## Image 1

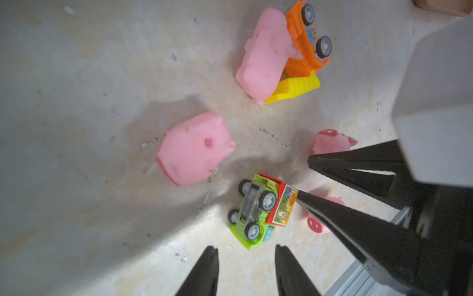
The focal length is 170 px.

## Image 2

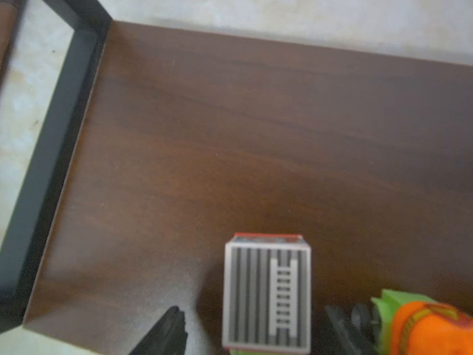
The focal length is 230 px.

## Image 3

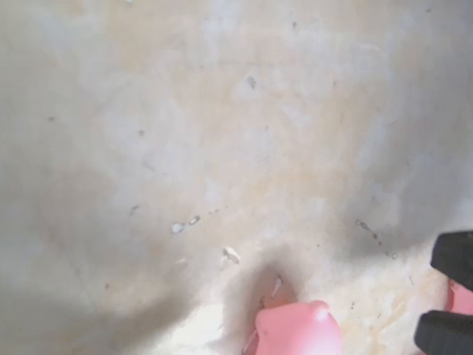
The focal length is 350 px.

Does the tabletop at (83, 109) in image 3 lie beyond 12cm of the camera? no
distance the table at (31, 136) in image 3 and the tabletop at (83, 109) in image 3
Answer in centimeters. approx 1.5cm
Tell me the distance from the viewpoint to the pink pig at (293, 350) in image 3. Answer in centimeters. 10.9cm.
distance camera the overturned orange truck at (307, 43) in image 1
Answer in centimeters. 10.7cm from the camera.
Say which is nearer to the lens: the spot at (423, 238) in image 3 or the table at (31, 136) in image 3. The table at (31, 136) in image 3, by the look of it.
